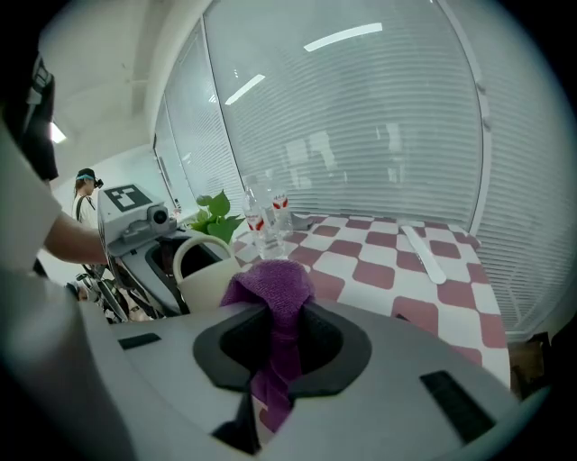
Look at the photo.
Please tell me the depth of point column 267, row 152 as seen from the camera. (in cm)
around 61.8 cm
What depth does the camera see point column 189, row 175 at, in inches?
around 50.6 in
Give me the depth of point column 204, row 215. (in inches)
around 15.8 in
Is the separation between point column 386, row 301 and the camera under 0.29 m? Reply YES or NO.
YES
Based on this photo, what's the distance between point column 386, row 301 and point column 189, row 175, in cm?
around 182.3 cm
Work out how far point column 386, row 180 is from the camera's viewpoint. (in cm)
around 39.1 cm
